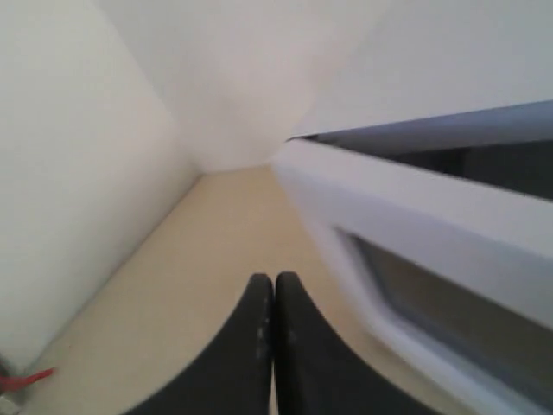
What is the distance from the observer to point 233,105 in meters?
0.854

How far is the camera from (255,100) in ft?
2.673

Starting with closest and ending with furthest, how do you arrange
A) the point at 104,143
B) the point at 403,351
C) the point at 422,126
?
the point at 422,126, the point at 403,351, the point at 104,143

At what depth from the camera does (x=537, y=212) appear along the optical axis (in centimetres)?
19.7

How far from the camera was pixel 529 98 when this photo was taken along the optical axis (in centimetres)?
25.4

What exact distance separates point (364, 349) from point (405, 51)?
321 millimetres

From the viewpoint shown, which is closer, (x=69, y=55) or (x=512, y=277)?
(x=512, y=277)

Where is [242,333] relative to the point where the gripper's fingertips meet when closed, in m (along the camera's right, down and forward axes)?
(-0.006, -0.004, -0.036)

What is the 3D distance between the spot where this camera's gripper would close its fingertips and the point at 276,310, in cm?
2.5

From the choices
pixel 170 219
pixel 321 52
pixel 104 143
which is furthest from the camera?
pixel 170 219

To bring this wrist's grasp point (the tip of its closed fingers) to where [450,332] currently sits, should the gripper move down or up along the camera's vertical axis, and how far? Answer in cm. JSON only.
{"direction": "down", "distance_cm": 10.4}

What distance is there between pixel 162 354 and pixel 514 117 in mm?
586

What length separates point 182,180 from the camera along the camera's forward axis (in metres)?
1.071

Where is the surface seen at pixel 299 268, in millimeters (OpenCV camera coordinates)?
(37, 120, 650)

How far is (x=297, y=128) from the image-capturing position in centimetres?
38.5

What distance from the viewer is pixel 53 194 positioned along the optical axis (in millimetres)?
825

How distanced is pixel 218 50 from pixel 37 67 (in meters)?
0.332

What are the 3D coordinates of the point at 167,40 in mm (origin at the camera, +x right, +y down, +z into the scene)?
(-206, -286, 819)

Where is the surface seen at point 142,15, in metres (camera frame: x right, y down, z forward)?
(-0.249, -0.328, 0.805)

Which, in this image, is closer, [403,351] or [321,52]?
[403,351]

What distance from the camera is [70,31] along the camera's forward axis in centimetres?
82.3

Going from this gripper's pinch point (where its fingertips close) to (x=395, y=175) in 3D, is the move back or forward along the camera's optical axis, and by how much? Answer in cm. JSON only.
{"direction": "forward", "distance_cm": 15.0}

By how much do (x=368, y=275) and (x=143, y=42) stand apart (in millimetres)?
683

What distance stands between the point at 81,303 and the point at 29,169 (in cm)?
29.4

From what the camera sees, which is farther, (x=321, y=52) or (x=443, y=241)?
(x=321, y=52)

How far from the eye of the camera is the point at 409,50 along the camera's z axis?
0.395 meters

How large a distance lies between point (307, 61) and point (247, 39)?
11.2 centimetres
